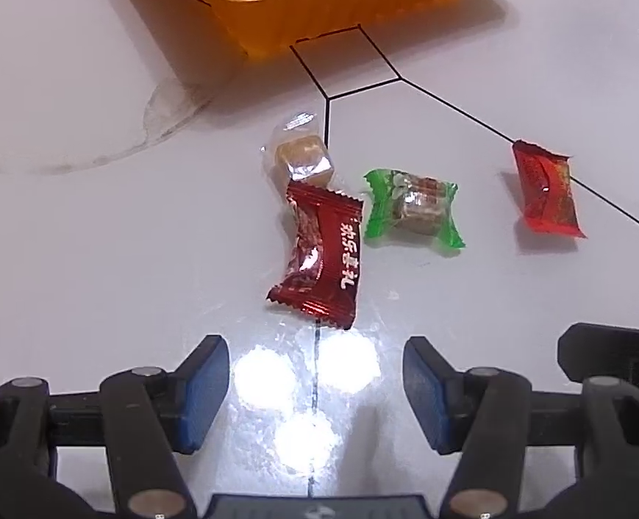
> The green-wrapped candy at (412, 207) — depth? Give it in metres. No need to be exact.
0.22
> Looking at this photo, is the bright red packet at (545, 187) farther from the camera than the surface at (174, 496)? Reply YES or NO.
YES
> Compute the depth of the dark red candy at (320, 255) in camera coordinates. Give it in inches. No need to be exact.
8
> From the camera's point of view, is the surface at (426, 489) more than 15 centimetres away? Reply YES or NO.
YES
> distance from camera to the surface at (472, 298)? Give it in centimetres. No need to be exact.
23
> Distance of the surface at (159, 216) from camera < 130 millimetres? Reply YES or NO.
NO
